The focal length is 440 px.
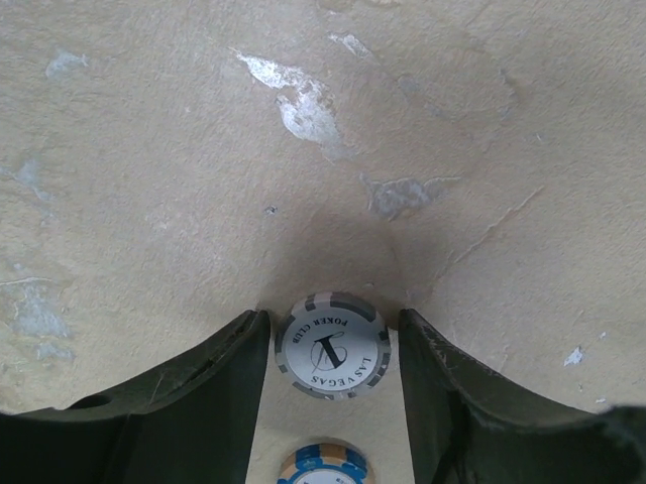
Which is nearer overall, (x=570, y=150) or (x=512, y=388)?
(x=512, y=388)

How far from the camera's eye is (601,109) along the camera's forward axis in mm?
121

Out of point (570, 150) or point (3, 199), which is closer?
point (570, 150)

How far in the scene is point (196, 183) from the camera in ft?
0.461

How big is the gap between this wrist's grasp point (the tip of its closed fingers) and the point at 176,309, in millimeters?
55

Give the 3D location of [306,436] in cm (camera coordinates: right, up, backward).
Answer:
(-0.6, -7.6, -16.9)

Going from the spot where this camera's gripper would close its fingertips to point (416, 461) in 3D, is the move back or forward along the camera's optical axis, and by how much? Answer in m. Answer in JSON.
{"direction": "back", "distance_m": 0.040}

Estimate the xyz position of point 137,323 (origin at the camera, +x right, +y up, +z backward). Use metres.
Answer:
(-0.066, -0.029, -0.159)

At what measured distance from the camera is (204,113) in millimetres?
133

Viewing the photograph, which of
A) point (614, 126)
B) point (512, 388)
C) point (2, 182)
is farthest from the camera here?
point (2, 182)

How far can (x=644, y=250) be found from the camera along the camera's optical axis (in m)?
0.133

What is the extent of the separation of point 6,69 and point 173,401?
0.395 ft

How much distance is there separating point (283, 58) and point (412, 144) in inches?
1.77

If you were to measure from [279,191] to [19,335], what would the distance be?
0.369ft

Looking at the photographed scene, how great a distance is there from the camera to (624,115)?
0.398 feet

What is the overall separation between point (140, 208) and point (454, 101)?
4.10 inches

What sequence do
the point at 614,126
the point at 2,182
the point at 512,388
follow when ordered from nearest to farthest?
1. the point at 512,388
2. the point at 614,126
3. the point at 2,182

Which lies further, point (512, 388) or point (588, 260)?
point (588, 260)

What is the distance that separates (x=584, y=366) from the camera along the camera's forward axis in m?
0.149

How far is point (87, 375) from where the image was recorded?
0.169 metres

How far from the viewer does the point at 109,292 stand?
0.156 m

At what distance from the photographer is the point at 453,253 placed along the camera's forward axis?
5.50 inches

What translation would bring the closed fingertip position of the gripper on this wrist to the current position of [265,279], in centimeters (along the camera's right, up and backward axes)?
(-2.2, 1.4, -0.1)

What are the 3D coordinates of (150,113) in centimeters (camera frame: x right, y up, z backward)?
(-5.2, 3.9, -13.5)

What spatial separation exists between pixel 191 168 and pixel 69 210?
0.044 meters

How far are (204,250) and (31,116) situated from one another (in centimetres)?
6.5

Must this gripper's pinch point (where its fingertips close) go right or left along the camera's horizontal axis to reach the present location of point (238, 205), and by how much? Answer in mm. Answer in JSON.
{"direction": "left", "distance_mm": 30}
